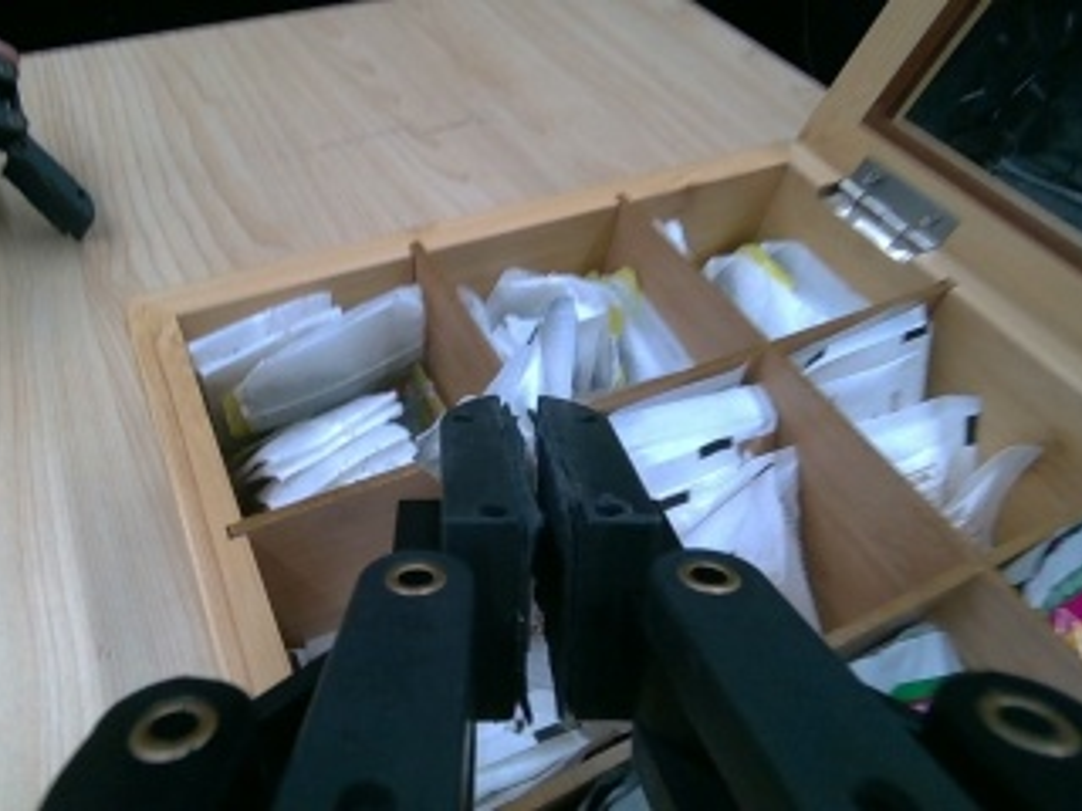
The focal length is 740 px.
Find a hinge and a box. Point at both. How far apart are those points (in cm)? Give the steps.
Hinge: at (874, 201), depth ~ 23.7 cm
Box: at (1053, 339), depth ~ 19.9 cm
Gap across the image ~ 5.6 cm
Depth gap = 23.7 - 19.9 = 3.8 cm
Distance = sqrt(gap across the image**2 + depth gap**2) = sqrt(5.6**2 + 3.8**2) = 6.8 cm
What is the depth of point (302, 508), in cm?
15.4
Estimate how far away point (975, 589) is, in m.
0.154
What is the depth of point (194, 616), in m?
0.215
